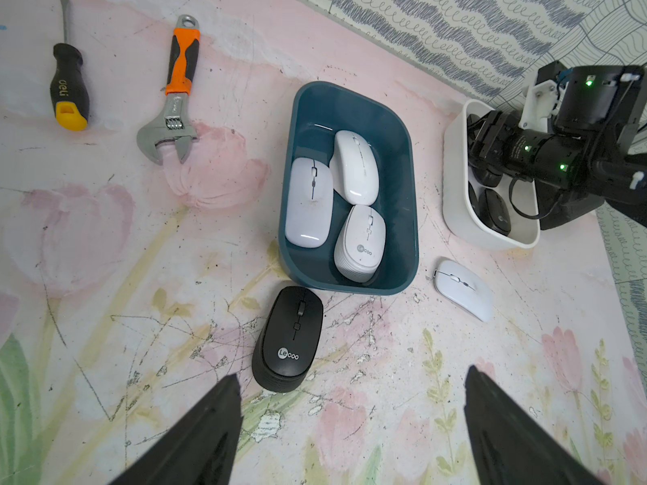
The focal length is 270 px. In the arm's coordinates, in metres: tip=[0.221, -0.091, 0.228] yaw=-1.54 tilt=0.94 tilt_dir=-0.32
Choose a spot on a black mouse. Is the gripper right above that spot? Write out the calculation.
Black mouse: at (285, 349)
Where the gripper would land: (267, 369)
Error right in the picture ~ 0.016 m
Error up in the picture ~ 0.017 m
Picture right, in the arm's axes = (cos(yaw), sin(yaw)) = (cos(-1.54), sin(-1.54)) = (0.031, -1.000)
Picture up, in the arm's axes = (-sin(yaw), cos(yaw)) = (1.000, 0.031)
Move = error right * picture right + error up * picture up = 0.016 * (0.031, -1.000) + 0.017 * (1.000, 0.031) = (0.017, -0.015) m
Goal = tip + move = (0.221, -0.091) + (0.017, -0.015) = (0.238, -0.106) m
Distance to move = sqrt(0.017**2 + (-0.015)**2) = 0.023 m
Lined up (within 0.02 m)? 0.023 >= 0.02, so no
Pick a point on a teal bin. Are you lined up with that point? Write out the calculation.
Teal bin: at (328, 110)
Where the gripper would land: (267, 369)
Error right in the picture ~ 0.043 m
Error up in the picture ~ 0.301 m
Picture right, in the arm's axes = (cos(yaw), sin(yaw)) = (cos(-1.54), sin(-1.54)) = (0.031, -1.000)
Picture up, in the arm's axes = (-sin(yaw), cos(yaw)) = (1.000, 0.031)
Move = error right * picture right + error up * picture up = 0.043 * (0.031, -1.000) + 0.301 * (1.000, 0.031) = (0.302, -0.034) m
Goal = tip + move = (0.221, -0.091) + (0.302, -0.034) = (0.523, -0.125) m
Distance to move = sqrt(0.302**2 + (-0.034)**2) = 0.304 m
Lined up (within 0.02 m)? 0.304 >= 0.02, so no
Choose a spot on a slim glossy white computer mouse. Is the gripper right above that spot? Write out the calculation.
Slim glossy white computer mouse: at (458, 283)
Where the gripper would land: (267, 369)
Error right in the picture ~ 0.256 m
Error up in the picture ~ 0.101 m
Picture right, in the arm's axes = (cos(yaw), sin(yaw)) = (cos(-1.54), sin(-1.54)) = (0.031, -1.000)
Picture up, in the arm's axes = (-sin(yaw), cos(yaw)) = (1.000, 0.031)
Move = error right * picture right + error up * picture up = 0.256 * (0.031, -1.000) + 0.101 * (1.000, 0.031) = (0.109, -0.253) m
Goal = tip + move = (0.221, -0.091) + (0.109, -0.253) = (0.330, -0.344) m
Distance to move = sqrt(0.109**2 + (-0.253)**2) = 0.275 m
Lined up (within 0.02 m)? 0.275 >= 0.02, so no
